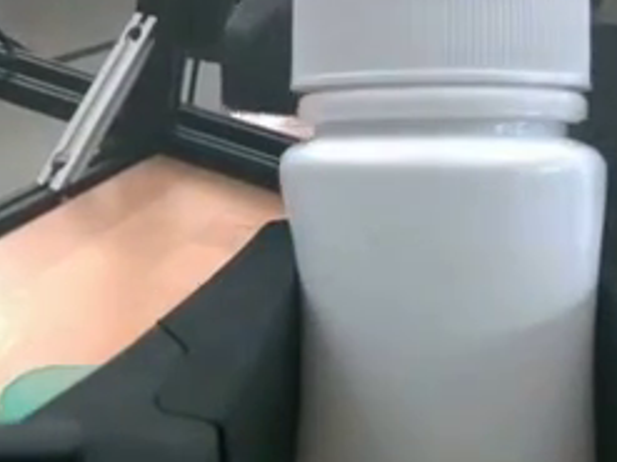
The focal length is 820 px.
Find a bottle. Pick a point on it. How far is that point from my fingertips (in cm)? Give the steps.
Where the fingertips would meet: at (436, 275), depth ≈ 10.9 cm
Bottle: at (440, 186), depth ≈ 8.2 cm
Ahead = object depth − fingertip depth = 8.2 − 10.9 = -2.7 cm
Right of the fingertips ≈ -0.2 cm
Down from the fingertips ≈ -1.4 cm
Distance = √(ahead² + right² + down²) = √((-2.7)² + (-0.2)² + (-1.4)²) = 3.0 cm
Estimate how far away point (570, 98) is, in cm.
8.9
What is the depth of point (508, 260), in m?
0.08
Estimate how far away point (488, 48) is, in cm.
8.4
